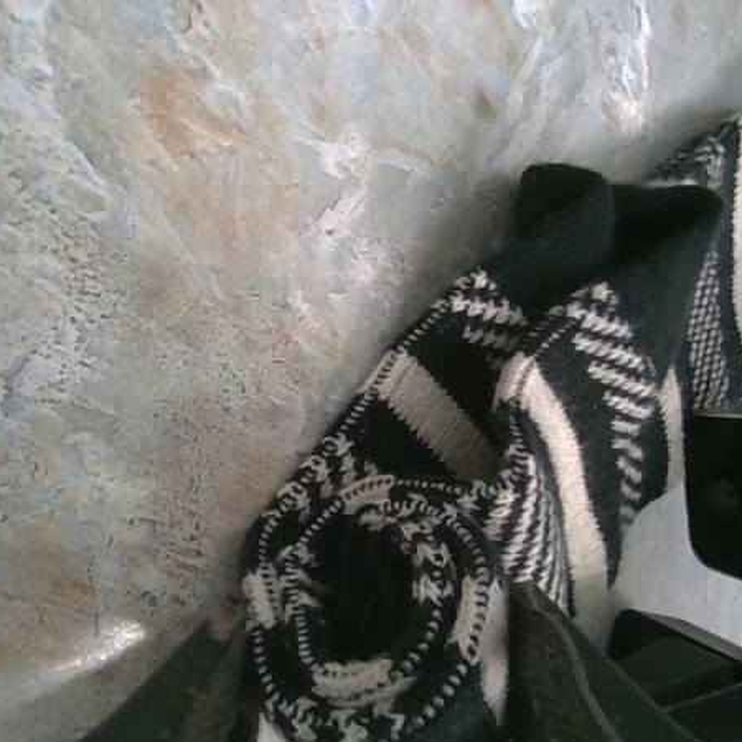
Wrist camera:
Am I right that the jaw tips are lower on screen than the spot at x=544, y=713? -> no
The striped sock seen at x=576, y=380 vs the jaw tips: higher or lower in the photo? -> higher
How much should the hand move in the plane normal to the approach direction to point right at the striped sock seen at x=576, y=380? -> right by 3.2 cm; up by 2.6 cm
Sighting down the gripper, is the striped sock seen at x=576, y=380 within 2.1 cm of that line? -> no
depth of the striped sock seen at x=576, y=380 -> 10.8 cm
